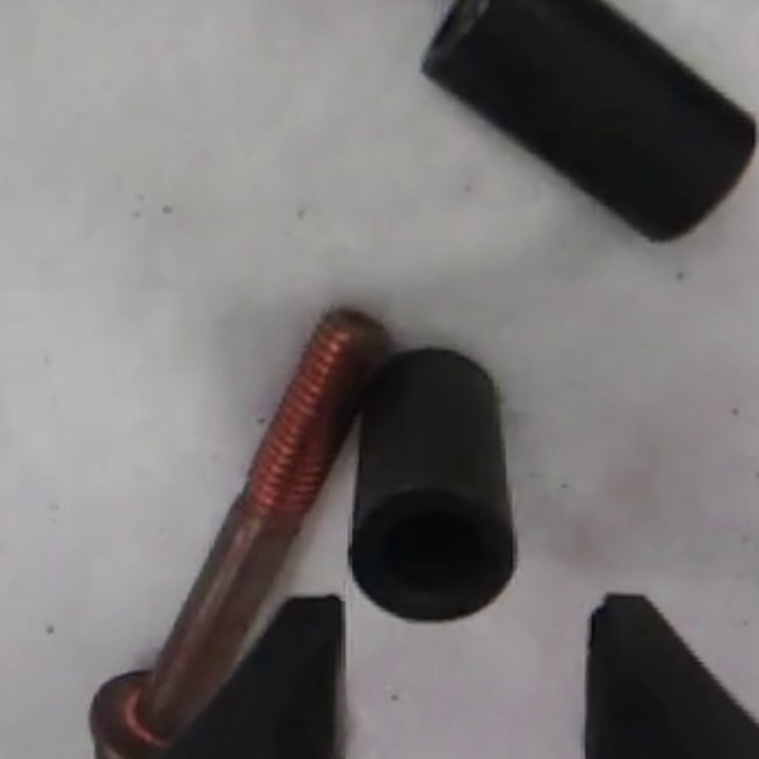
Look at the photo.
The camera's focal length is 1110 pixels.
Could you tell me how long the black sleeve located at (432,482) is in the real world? 3.4 centimetres.
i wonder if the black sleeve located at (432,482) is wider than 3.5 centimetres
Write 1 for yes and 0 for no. 0
